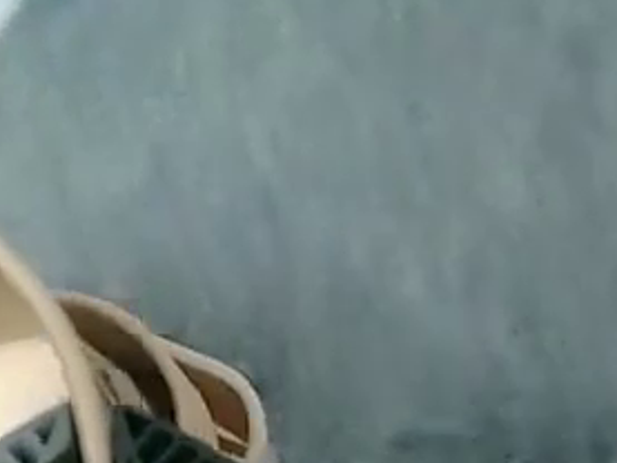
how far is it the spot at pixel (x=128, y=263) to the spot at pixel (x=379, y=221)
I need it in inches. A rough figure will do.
4 inches
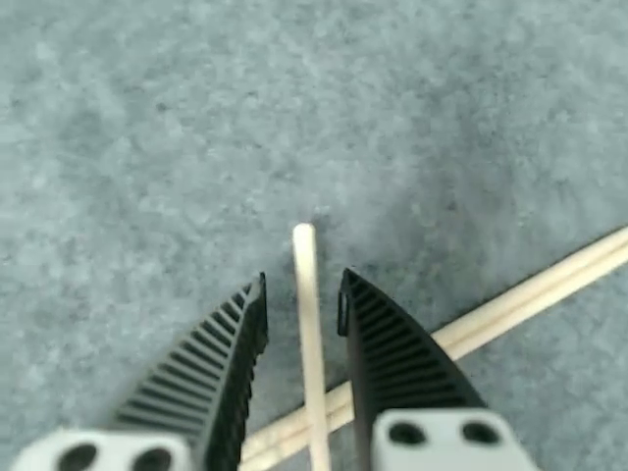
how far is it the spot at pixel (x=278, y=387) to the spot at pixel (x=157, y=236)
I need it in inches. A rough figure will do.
2 inches
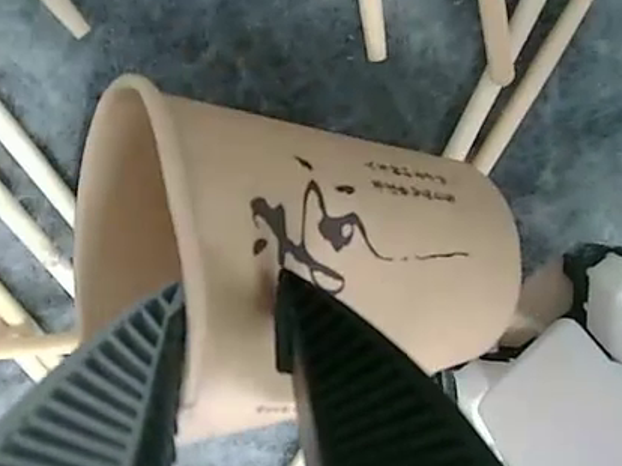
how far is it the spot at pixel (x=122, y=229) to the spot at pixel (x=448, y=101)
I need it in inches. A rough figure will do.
4 inches
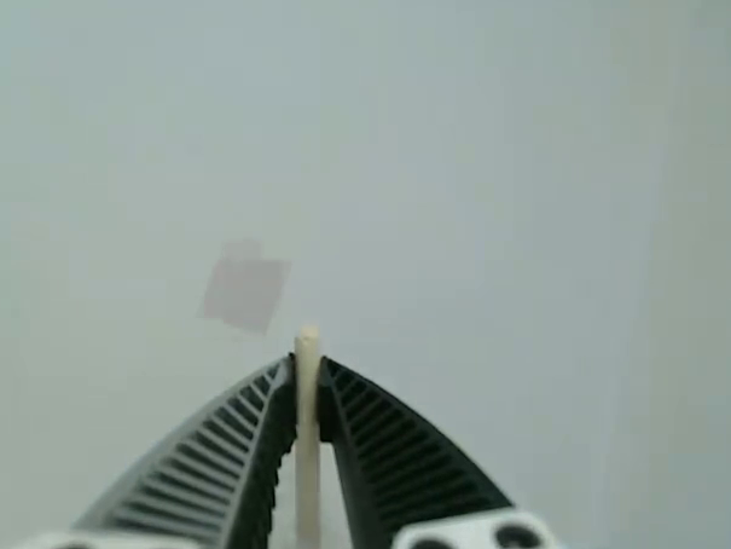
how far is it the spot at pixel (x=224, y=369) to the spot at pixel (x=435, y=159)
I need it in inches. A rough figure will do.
10 inches
